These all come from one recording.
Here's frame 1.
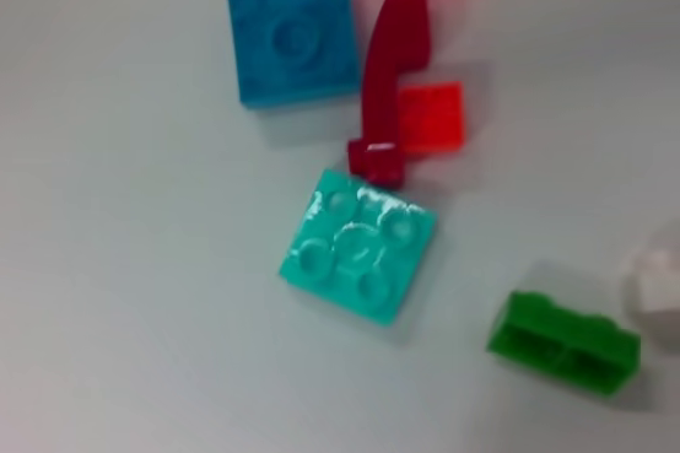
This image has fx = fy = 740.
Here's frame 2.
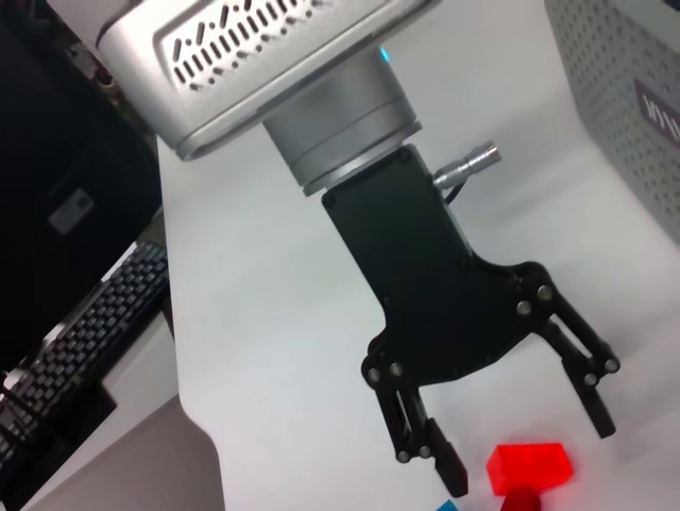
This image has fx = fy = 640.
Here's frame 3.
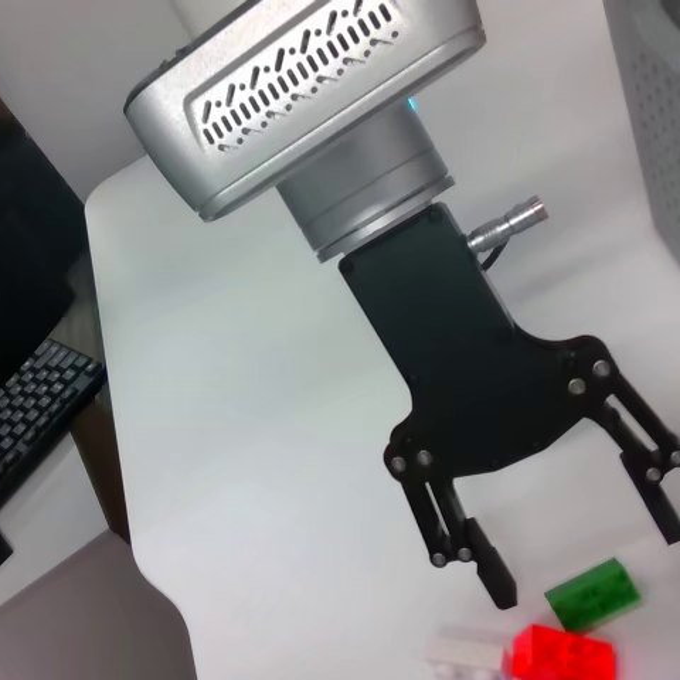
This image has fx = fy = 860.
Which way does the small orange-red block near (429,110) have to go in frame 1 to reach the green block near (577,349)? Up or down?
down
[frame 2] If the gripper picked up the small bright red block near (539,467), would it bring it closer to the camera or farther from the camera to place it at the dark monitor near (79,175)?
farther
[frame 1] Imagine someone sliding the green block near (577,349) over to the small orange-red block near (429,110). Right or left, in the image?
left
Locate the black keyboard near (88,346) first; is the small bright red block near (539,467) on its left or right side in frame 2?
right
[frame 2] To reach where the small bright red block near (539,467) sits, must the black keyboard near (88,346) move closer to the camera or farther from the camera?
closer
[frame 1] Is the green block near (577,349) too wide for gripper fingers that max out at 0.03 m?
No
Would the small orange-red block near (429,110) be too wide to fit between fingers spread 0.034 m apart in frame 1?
No
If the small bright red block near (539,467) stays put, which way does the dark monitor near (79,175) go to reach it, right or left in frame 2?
right
